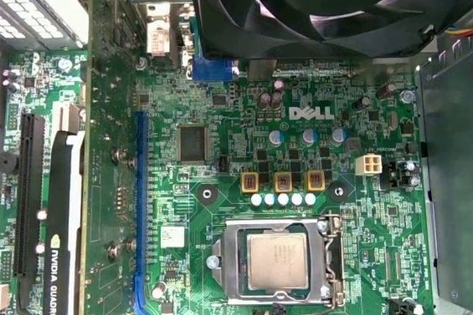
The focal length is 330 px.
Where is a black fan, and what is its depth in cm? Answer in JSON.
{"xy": [254, 13], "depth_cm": 13.4}
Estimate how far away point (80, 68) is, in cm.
19.6
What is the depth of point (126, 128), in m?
0.161
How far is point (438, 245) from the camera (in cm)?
19.1
